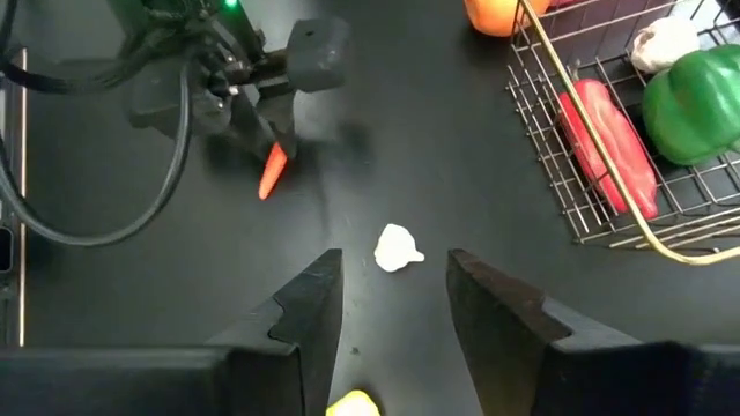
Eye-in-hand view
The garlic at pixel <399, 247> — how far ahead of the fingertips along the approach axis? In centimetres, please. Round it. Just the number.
16
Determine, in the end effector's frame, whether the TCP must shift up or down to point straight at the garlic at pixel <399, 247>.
down
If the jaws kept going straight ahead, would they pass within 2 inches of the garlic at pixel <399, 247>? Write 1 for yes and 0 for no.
0
